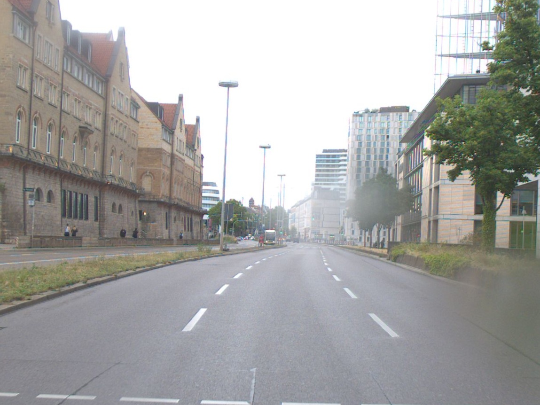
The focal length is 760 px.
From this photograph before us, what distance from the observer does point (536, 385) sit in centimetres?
741

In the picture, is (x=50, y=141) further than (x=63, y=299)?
Yes

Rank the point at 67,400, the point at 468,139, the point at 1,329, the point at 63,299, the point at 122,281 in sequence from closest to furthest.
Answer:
the point at 67,400 < the point at 1,329 < the point at 63,299 < the point at 122,281 < the point at 468,139

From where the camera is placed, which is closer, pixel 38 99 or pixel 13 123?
pixel 13 123

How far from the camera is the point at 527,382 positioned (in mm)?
7567

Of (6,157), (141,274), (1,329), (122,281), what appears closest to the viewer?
(1,329)

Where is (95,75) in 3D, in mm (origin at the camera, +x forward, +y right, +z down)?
(74751, -17058, -11805)

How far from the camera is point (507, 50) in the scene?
22.7m

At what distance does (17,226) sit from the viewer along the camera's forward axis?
183 ft

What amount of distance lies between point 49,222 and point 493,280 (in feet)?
161

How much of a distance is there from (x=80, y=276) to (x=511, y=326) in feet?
36.8

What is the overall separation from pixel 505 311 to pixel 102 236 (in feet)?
218

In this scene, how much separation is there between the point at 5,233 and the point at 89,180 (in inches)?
706

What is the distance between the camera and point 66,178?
6635 centimetres

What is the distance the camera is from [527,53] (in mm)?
23654

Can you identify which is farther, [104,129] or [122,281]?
[104,129]

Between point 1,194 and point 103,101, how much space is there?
2608cm

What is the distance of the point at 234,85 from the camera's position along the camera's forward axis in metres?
55.6

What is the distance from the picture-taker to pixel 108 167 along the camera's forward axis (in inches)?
3080

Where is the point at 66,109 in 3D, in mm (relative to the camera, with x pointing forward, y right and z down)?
(67282, -17843, -7794)

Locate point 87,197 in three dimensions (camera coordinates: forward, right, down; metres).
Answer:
(73.23, -17.51, -0.44)

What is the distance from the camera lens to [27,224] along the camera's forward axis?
57.6 meters

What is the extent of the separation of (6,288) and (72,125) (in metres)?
56.0
